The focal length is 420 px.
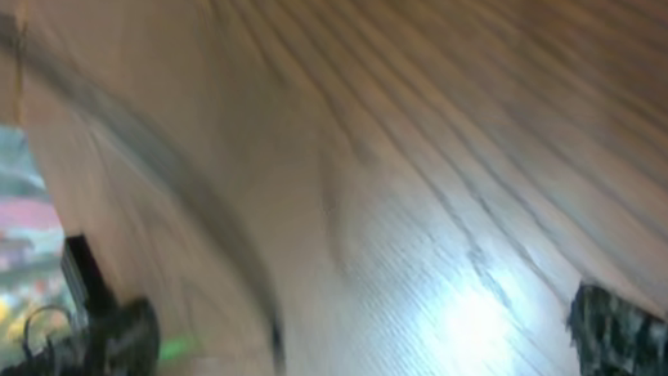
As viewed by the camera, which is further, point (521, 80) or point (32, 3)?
point (32, 3)

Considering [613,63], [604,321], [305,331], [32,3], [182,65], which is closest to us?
[604,321]

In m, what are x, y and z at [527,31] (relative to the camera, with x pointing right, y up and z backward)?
(0.074, 0.060, -0.154)

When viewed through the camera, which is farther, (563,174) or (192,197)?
(192,197)

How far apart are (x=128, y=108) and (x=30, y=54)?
1.273 feet

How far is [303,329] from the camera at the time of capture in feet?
0.882

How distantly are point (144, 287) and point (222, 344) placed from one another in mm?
148

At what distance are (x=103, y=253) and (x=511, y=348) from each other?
0.501m

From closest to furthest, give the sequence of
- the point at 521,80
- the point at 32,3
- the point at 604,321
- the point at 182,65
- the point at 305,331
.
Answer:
the point at 604,321
the point at 521,80
the point at 305,331
the point at 182,65
the point at 32,3

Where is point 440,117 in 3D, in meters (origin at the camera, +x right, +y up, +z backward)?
(0.048, 0.031, -0.184)

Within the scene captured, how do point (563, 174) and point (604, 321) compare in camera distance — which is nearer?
point (604, 321)

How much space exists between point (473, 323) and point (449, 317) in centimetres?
1.1

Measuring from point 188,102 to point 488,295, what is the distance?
26.9 centimetres

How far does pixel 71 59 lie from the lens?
0.532 m

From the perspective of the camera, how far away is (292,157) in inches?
10.14

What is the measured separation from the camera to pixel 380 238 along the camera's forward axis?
0.217 m

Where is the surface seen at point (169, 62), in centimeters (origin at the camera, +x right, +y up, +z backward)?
(-13.8, 10.6, -35.6)

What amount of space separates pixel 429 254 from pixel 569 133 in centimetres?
8.2

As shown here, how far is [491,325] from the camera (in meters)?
0.179

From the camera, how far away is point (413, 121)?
19.4cm

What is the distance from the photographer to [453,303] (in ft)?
0.626

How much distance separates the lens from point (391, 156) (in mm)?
206

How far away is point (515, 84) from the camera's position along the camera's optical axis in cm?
16.0
